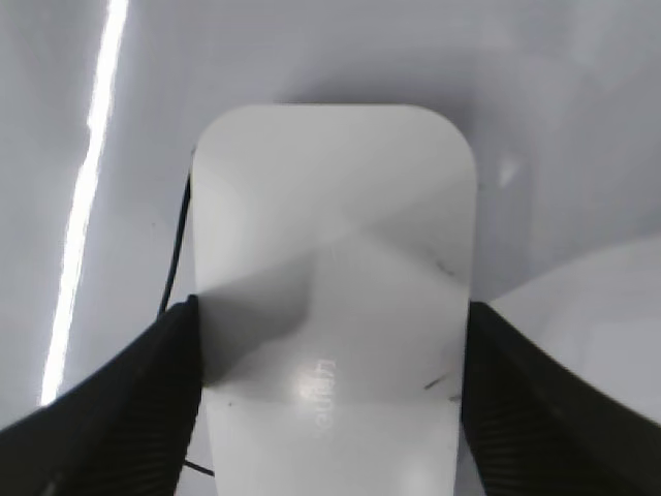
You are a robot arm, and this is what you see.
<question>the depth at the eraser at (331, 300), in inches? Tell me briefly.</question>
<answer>Around 4.2 inches.</answer>
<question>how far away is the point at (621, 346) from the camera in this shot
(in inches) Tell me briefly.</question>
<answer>5.3 inches.</answer>
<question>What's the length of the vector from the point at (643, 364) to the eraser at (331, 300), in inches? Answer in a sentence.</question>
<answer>I'd say 3.6 inches.</answer>
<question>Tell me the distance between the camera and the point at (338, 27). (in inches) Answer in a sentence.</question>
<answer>The depth is 4.7 inches.</answer>
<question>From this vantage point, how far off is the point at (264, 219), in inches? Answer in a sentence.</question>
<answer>The camera is 4.2 inches from the point at (264, 219).</answer>
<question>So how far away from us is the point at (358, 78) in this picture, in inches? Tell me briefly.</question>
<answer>Estimated at 4.8 inches.</answer>
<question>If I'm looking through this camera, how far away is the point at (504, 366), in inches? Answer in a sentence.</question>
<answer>I'd estimate 3.6 inches.</answer>
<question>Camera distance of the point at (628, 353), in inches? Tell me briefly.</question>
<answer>5.3 inches from the camera.</answer>
